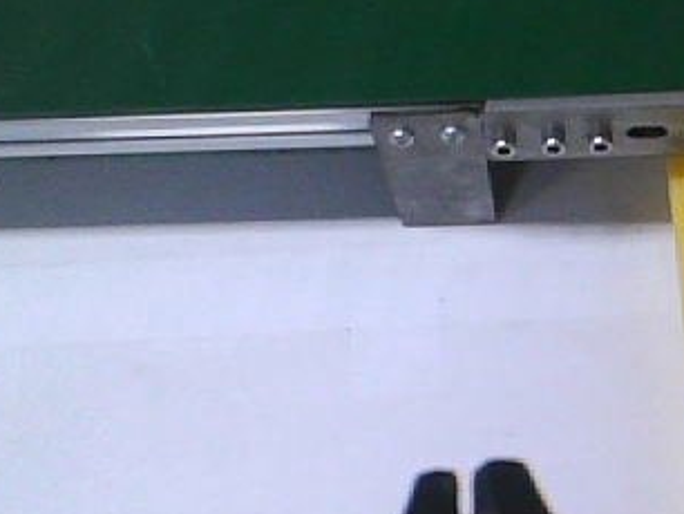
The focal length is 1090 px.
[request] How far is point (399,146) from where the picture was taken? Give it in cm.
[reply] 33.6
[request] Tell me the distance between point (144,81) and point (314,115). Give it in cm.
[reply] 5.5
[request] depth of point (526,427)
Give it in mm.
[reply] 344
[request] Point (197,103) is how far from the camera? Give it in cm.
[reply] 33.8
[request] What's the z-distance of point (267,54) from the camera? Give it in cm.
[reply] 34.1
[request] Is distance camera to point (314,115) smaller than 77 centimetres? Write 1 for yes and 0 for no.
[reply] 1
